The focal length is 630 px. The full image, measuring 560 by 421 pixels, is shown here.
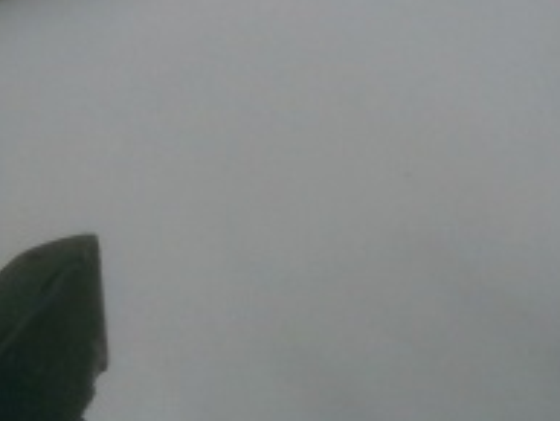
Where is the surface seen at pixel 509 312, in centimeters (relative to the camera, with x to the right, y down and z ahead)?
(8.1, 3.6, 22.0)

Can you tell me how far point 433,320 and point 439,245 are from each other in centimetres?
3.4

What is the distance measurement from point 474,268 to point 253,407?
96mm

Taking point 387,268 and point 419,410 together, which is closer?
point 419,410

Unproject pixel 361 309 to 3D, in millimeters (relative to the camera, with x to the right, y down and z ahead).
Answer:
(29, 35, 222)

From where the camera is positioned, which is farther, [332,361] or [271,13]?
[271,13]

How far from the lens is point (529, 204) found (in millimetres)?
252

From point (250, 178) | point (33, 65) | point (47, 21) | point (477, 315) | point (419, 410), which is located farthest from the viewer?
point (47, 21)

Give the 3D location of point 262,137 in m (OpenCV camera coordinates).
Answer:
(-0.008, -0.032, 0.277)

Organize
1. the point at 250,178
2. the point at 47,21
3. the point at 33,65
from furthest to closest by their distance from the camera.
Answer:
the point at 47,21
the point at 33,65
the point at 250,178

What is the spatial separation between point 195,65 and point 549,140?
167 mm

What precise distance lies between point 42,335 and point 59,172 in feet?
0.660

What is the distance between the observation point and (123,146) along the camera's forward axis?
0.898ft

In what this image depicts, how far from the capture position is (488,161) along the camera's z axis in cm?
26.7

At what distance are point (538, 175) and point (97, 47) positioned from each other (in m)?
0.218

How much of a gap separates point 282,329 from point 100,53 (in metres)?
0.180

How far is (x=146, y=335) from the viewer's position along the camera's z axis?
21.5 centimetres

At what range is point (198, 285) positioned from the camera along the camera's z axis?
0.227 metres

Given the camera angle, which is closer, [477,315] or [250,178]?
[477,315]

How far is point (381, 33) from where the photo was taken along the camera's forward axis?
1.070 feet

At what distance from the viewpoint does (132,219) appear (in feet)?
0.811

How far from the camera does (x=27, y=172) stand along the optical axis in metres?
0.265

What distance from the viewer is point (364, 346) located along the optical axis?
21.2 centimetres
